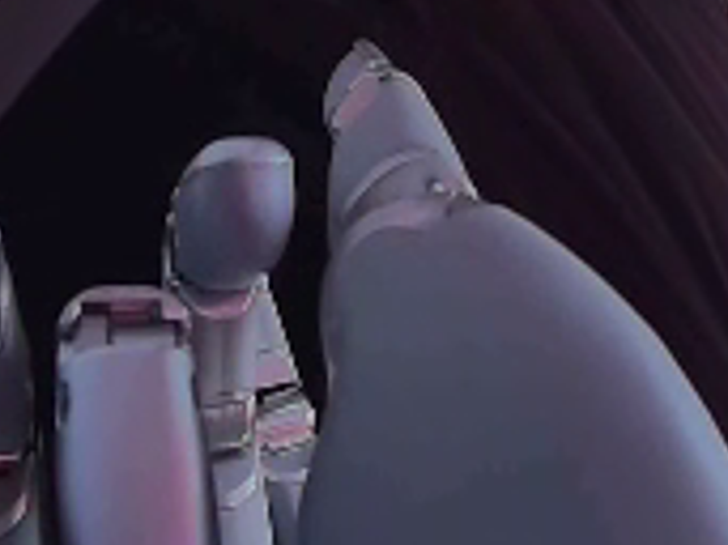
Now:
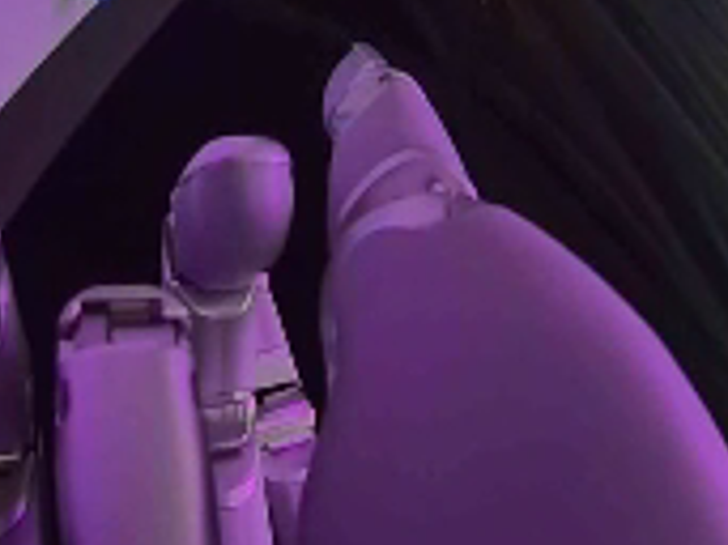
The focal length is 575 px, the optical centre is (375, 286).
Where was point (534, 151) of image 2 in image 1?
[512, 117]
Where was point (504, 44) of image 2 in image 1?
[484, 10]
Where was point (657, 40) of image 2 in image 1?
[641, 16]
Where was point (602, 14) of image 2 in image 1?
out of view
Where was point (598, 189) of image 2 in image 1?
[576, 158]
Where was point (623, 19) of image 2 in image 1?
out of view
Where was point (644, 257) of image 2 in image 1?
[622, 228]
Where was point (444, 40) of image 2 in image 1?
[423, 3]
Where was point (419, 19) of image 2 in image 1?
out of view
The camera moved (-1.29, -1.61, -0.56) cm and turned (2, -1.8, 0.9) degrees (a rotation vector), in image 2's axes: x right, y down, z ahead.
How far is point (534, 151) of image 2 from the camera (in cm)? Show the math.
Same point in image 1: (512, 117)
Lens distortion: too large to triangulate
Estimated depth ~ 94.8 cm
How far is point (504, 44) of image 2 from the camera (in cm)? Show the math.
Same point in image 1: (484, 10)
Lens distortion: too large to triangulate
Estimated depth ~ 103.0 cm
